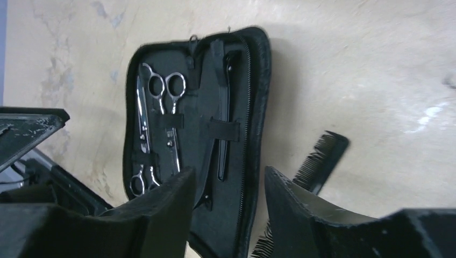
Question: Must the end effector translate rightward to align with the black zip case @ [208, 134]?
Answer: no

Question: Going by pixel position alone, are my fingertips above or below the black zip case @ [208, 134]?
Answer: below

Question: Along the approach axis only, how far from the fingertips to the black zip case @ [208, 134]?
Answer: about 2.4 inches

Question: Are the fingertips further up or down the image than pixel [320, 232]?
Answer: up

